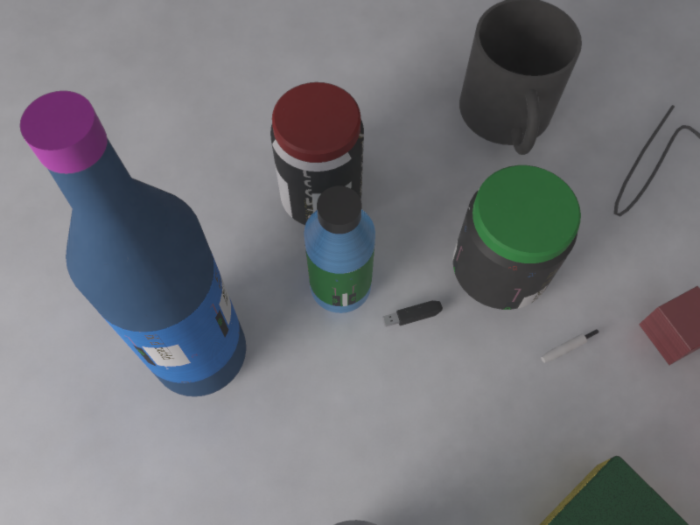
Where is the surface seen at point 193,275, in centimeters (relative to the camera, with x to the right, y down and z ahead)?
(-8.6, 0.7, 38.2)

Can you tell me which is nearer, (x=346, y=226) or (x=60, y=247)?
(x=346, y=226)

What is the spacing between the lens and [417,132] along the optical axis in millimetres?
647

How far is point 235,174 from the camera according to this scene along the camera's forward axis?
62.6 centimetres

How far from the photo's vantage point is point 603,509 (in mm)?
467

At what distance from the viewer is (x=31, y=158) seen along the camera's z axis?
0.63 meters

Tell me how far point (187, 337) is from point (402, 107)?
1.104 feet

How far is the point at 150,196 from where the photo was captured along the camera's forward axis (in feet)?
1.15

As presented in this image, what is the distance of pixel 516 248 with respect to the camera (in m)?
0.48

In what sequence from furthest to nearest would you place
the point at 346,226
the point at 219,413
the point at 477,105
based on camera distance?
the point at 477,105, the point at 219,413, the point at 346,226

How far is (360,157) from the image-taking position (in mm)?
542

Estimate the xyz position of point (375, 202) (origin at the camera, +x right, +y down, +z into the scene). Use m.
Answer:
(0.023, -0.053, 0.614)

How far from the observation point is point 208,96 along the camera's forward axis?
0.66 m

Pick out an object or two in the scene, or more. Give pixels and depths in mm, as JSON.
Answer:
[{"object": "block", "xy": [675, 326], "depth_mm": 524}, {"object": "jar", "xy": [515, 236], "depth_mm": 487}, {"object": "bottle", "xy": [137, 253], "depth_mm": 349}, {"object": "mug", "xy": [519, 51], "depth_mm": 648}]

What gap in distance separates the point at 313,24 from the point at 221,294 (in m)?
0.37

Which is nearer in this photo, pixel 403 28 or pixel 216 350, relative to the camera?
pixel 216 350

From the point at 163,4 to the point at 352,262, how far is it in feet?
1.31

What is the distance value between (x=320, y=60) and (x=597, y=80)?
270 mm
